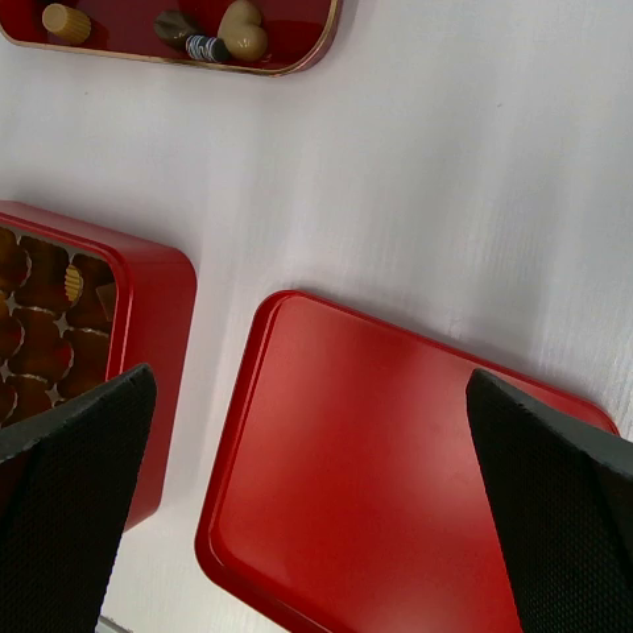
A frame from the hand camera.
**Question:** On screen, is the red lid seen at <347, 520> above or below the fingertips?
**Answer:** The red lid seen at <347, 520> appears below the fingertips in the 2D image.

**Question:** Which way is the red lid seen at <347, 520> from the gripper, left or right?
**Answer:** Right, no doubt.

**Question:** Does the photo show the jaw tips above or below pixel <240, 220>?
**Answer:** In the photo, the jaw tips are below pixel <240, 220>.

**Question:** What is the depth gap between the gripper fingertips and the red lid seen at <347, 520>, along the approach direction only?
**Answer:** Approx. 1.2 cm.

